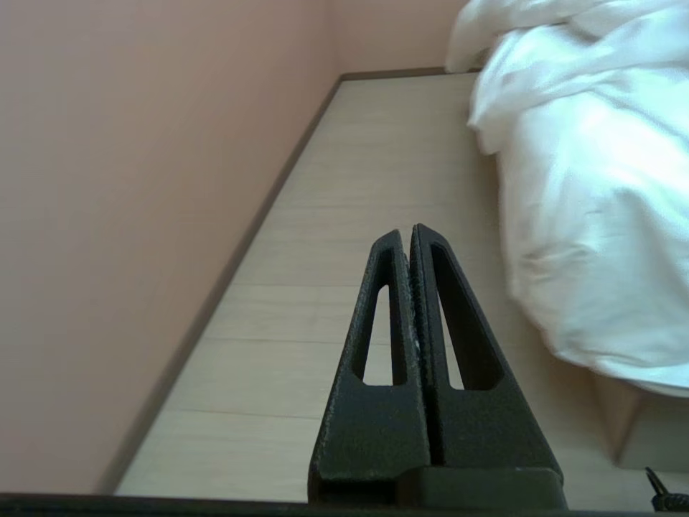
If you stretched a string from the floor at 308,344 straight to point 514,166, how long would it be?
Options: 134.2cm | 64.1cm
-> 64.1cm
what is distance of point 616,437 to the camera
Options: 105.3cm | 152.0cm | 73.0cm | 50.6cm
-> 73.0cm
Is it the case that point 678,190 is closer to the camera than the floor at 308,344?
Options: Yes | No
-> Yes
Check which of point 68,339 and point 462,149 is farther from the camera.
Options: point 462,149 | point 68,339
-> point 462,149
